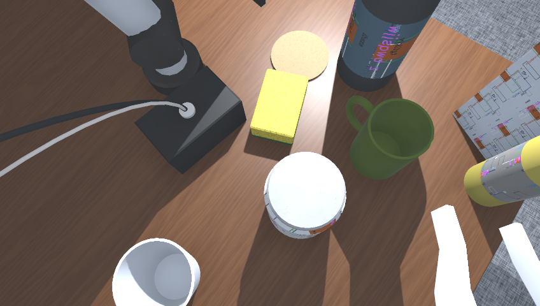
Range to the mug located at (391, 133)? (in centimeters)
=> 47.3 cm
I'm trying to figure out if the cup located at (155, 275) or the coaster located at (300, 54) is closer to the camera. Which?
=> the cup
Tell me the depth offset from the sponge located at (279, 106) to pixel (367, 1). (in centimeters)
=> -10.7 cm
